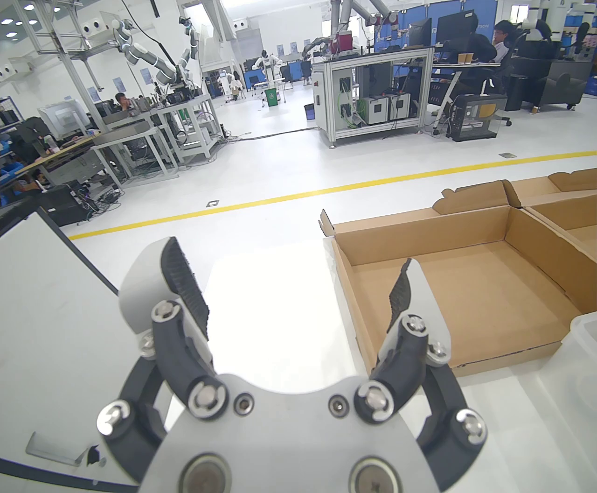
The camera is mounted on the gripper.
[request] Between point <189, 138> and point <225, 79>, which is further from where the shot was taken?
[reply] Point <225, 79>
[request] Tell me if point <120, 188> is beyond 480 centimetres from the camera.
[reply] Nope
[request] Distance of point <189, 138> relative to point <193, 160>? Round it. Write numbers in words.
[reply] Thirty-two centimetres
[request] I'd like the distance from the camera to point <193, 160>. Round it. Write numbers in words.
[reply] Three hundred fifty-one centimetres
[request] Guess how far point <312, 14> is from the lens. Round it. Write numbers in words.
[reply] Four hundred thirty-one centimetres
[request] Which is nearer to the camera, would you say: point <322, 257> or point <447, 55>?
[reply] Point <322, 257>
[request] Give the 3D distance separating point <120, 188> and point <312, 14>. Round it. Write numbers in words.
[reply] Five hundred nine centimetres
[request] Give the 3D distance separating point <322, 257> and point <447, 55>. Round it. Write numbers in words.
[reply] Three hundred forty-seven centimetres
